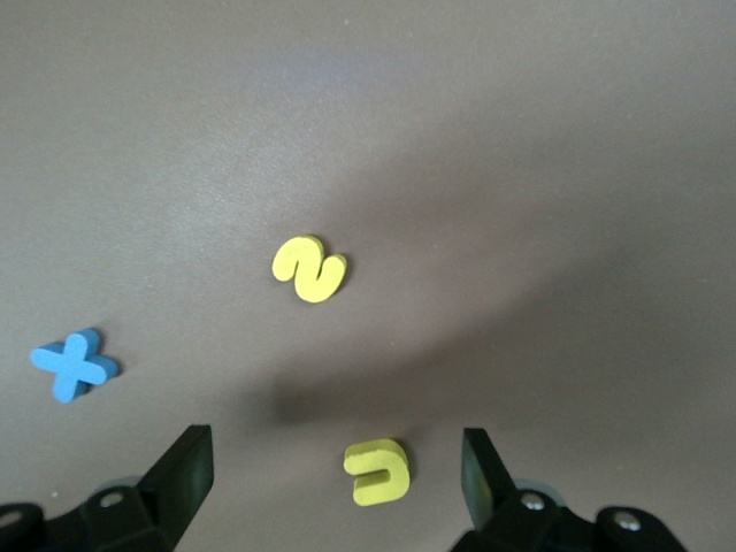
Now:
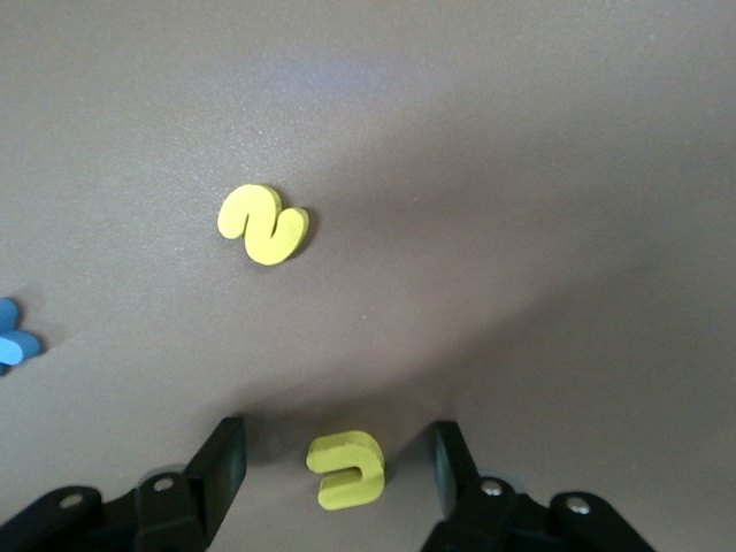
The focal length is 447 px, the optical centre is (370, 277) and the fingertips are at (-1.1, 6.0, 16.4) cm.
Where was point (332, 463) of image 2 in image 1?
[365, 467]
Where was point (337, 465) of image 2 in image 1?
[369, 468]
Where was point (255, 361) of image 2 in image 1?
[299, 380]
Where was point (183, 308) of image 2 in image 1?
[239, 337]
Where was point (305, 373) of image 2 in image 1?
[341, 389]
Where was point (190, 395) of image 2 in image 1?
[243, 409]
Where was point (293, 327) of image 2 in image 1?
[333, 351]
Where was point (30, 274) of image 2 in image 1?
[109, 308]
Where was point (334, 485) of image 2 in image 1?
[366, 485]
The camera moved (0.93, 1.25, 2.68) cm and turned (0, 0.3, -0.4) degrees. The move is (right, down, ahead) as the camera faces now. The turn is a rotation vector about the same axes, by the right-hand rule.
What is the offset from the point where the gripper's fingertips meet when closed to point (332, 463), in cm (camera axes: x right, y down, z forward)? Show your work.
Same point in image 1: (365, 467)
Lens distortion: small
Corrected for the turn = (365, 467) rotated by (0, -0.3, 0.4) degrees = (361, 467)
Disparity in x = 361 - 332 = 29 px
Pixels from centre = 361 - 370 = -9 px
Depth = (focal length * move right - pixels from centre * move ahead) / disparity = (447 * 0.93 - (-9) * 2.68) / 29 = (415.71 - (-24.12)) / 29 = 439.83 / 29 = 15.2 cm
Right of the camera = (x - centre x) * depth / focal length = (332 - 370) * 15.2 / 447 = -1.3 cm
Down from the camera = (y - centre y) * depth / focal length = (463 - 277) * 15.2 / 447 = 6.3 cm
From the fingertips = (right, down, depth) - fingertips = (-1.3, 6.3, 15.2) - (-1.1, 6.0, 16.4) = (-0.2, 0.3, -1.2) cm
Between the fingers? yes
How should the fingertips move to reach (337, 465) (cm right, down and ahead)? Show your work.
Same point in image 1: (369, 468)
Lens distortion: small
Corrected for the turn = (369, 468) rotated by (0, -0.3, 0.4) degrees = (365, 468)
Disparity in x = 365 - 337 = 28 px
Pixels from centre = 365 - 370 = -5 px
Depth = (focal length * move right - pixels from centre * move ahead) / disparity = (447 * 0.93 - (-5) * 2.68) / 28 = (415.71 - (-13.4)) / 28 = 429.11 / 28 = 15.3 cm
Right of the camera = (x - centre x) * depth / focal length = (337 - 370) * 15.3 / 447 = -1.1 cm
Down from the camera = (y - centre y) * depth / focal length = (465 - 277) * 15.3 / 447 = 6.4 cm
From the fingertips = (right, down, depth) - fingertips = (-1.1, 6.4, 15.3) - (-1.1, 6.0, 16.4) = (0.0, 0.4, -1.1) cm
Between the fingers? yes
